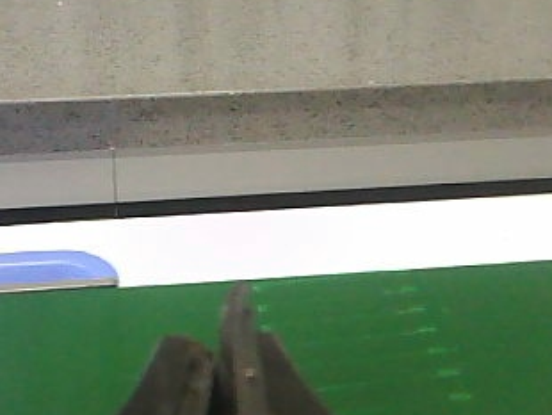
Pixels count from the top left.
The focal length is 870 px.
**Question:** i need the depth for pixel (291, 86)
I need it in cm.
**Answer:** 58.2 cm.

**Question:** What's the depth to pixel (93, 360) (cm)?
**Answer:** 38.7 cm.

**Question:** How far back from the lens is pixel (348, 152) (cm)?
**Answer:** 61.0 cm.

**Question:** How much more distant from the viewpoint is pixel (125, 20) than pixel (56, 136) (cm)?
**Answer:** 11.3 cm.

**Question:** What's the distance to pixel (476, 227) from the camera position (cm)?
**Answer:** 61.1 cm.

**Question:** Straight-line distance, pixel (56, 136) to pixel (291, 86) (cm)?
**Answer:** 15.9 cm.

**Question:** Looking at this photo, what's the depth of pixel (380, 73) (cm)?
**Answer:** 60.2 cm.

